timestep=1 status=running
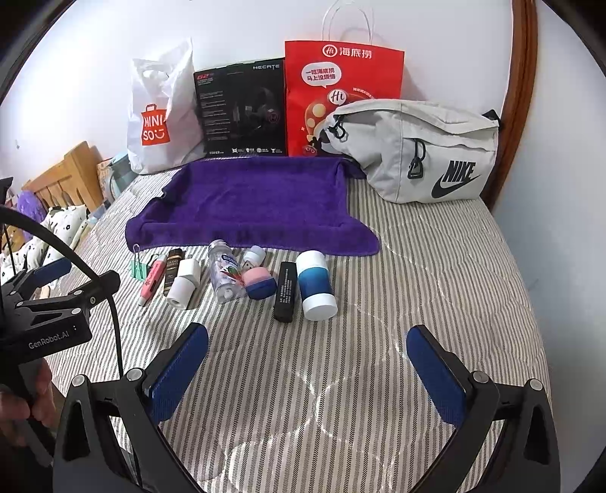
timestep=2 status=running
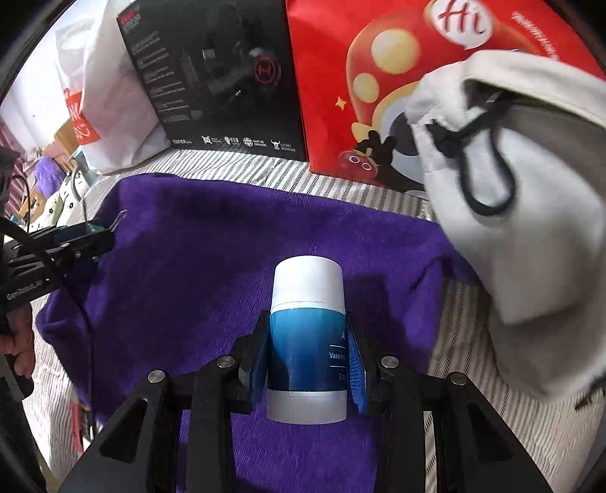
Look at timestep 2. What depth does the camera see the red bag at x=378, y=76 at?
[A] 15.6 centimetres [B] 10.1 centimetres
[B] 10.1 centimetres
